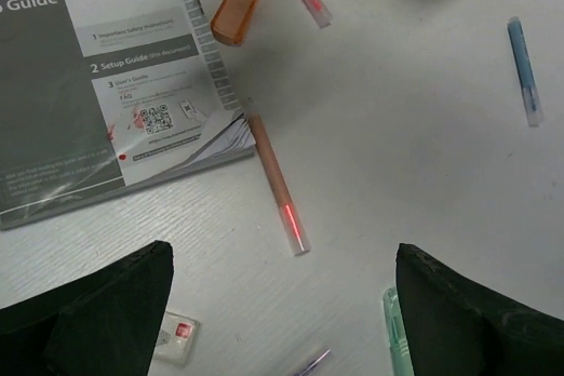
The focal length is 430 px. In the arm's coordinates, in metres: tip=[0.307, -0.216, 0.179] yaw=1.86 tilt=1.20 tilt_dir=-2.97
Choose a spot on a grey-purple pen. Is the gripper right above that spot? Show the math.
Grey-purple pen: at (313, 4)
Where the gripper would land: (228, 293)
Error right in the picture ~ 0.064 m
Error up in the picture ~ 0.261 m
Picture right, in the arm's axes = (cos(yaw), sin(yaw)) = (cos(1.86), sin(1.86)) = (-0.285, 0.958)
Picture up, in the arm's axes = (-sin(yaw), cos(yaw)) = (-0.958, -0.285)
Move = error right * picture right + error up * picture up = 0.064 * (-0.285, 0.958) + 0.261 * (-0.958, -0.285) = (-0.268, -0.013) m
Target = tip + move = (0.307, -0.216) + (-0.268, -0.013) = (0.039, -0.229) m
Length of the move = sqrt((-0.268)**2 + (-0.013)**2) = 0.268 m
Lined up (within 0.02 m)? 0.268 >= 0.02, so no
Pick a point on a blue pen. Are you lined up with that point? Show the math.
Blue pen: at (533, 105)
Where the gripper would land: (228, 293)
Error right in the picture ~ 0.292 m
Error up in the picture ~ 0.191 m
Picture right, in the arm's axes = (cos(yaw), sin(yaw)) = (cos(1.86), sin(1.86)) = (-0.285, 0.958)
Picture up, in the arm's axes = (-sin(yaw), cos(yaw)) = (-0.958, -0.285)
Move = error right * picture right + error up * picture up = 0.292 * (-0.285, 0.958) + 0.191 * (-0.958, -0.285) = (-0.266, 0.225) m
Target = tip + move = (0.307, -0.216) + (-0.266, 0.225) = (0.041, 0.009) m
Length of the move = sqrt((-0.266)**2 + 0.225**2) = 0.348 m
Lined up (within 0.02 m)? 0.348 >= 0.02, so no
